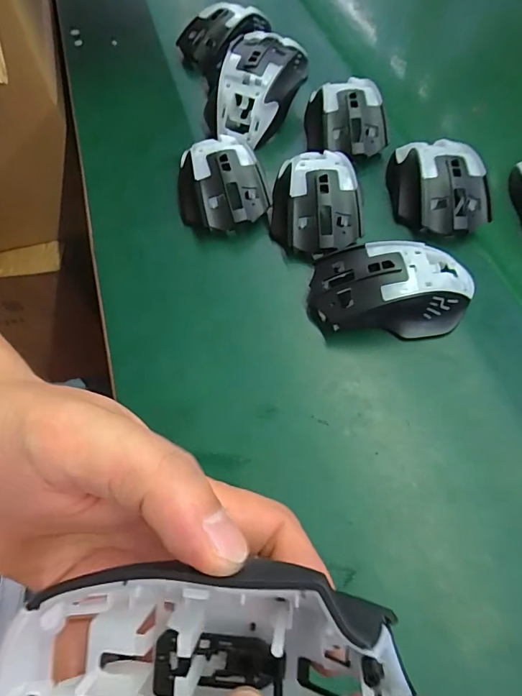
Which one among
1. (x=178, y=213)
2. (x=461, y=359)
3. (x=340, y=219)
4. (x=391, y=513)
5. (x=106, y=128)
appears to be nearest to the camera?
(x=391, y=513)

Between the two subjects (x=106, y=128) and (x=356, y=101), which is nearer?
(x=356, y=101)

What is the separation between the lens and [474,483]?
0.265 metres

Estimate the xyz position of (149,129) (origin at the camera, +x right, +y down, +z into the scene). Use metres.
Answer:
(-0.112, -0.219, 0.440)

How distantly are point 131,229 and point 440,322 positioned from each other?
0.267 meters

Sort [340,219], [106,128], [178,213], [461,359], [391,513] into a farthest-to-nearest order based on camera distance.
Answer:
[106,128] > [178,213] > [340,219] > [461,359] > [391,513]

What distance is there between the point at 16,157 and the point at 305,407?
0.477 metres

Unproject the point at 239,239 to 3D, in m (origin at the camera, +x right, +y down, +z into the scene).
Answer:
(-0.018, -0.090, 0.367)

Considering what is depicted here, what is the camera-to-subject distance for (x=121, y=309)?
1.162ft

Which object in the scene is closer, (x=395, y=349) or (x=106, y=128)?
(x=395, y=349)

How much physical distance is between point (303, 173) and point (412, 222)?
0.313 feet

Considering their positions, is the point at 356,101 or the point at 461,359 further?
the point at 356,101

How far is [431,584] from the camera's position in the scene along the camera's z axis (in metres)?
0.239

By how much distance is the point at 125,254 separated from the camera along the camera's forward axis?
383mm

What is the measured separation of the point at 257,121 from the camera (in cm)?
40.4

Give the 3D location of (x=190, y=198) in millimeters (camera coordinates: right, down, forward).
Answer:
(-60, -126, 371)

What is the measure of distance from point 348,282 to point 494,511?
16.6cm

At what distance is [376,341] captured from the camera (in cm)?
31.3

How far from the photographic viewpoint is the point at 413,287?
289 mm

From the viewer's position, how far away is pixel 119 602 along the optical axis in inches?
5.79

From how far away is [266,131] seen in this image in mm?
408

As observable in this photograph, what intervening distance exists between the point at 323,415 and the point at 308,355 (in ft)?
0.156

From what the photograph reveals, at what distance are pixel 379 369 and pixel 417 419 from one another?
41 millimetres
